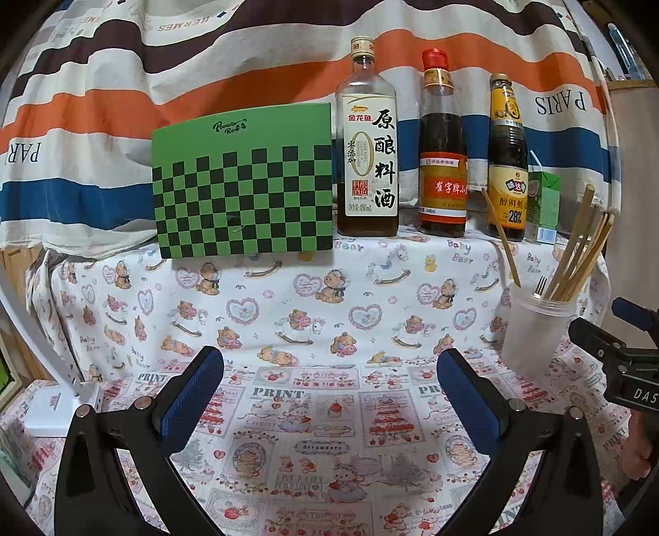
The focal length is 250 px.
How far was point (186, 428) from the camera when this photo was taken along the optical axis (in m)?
0.066

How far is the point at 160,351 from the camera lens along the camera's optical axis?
0.263 m

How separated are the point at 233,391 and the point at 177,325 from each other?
0.104 metres

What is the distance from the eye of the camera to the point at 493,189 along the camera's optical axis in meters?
0.274

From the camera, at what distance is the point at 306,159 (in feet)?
0.641

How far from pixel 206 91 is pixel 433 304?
374 millimetres

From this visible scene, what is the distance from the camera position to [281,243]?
220 millimetres

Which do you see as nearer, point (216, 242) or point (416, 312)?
point (216, 242)

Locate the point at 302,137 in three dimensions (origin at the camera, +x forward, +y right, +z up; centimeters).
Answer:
(18.8, -2.1, 11.5)

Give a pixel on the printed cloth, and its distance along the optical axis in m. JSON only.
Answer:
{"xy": [313, 432], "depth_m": 0.192}

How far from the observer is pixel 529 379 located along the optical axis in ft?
0.708

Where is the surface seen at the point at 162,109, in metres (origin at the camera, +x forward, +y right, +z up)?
(0.222, -0.215, 0.215)

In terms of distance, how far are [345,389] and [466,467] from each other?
0.488ft

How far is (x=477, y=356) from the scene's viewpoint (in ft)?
0.925

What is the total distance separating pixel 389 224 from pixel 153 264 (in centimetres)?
27.3

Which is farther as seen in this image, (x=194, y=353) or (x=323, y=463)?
(x=194, y=353)

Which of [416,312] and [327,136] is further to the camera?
[416,312]

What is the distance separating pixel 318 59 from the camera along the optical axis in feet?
0.869
